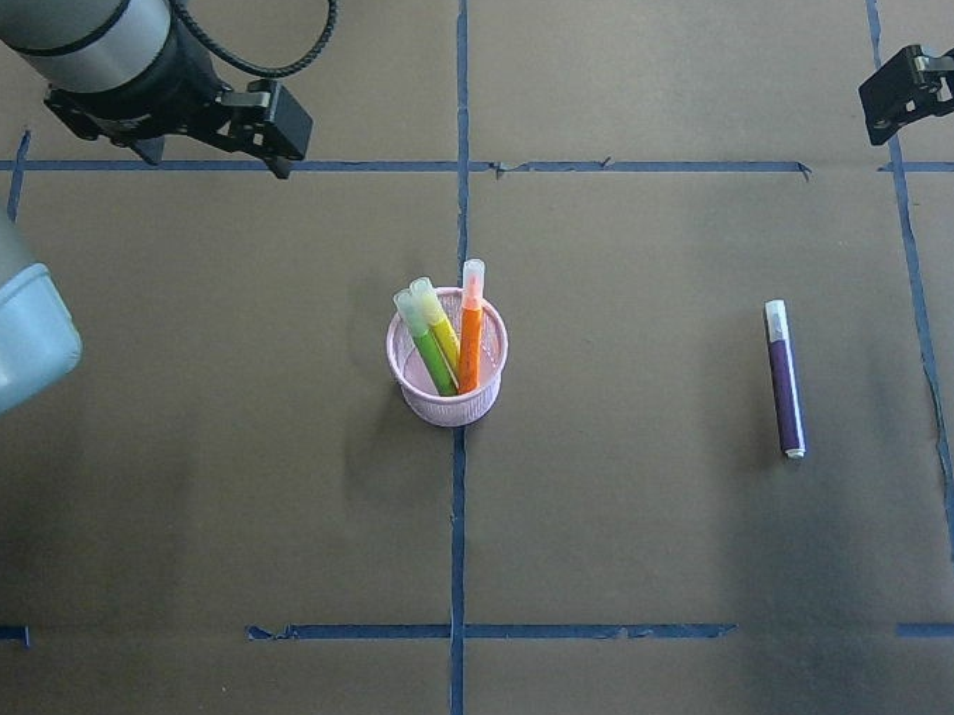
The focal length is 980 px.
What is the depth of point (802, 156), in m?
0.899
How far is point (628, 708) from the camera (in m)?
0.738
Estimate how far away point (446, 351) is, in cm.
76.7
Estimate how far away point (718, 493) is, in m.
0.792
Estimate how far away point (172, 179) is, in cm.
89.2
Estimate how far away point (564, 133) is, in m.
0.911
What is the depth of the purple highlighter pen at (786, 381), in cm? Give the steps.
Endpoints: (776, 302), (795, 460)
Physical span ≈ 13.5 cm
Span in pixels = √((795 - 776)² + (460 - 302)²) = 159 px
Depth = focal length · physical span / span in pixels = 980 · 13.5 / 159 = 83.2 cm
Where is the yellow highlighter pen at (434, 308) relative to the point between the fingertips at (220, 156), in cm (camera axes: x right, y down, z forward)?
14.1, 10.5, 7.8
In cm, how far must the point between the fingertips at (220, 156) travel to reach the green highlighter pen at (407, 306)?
17.3
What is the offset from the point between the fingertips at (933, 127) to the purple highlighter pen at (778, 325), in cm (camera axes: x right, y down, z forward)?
-7.3, 14.8, 12.9
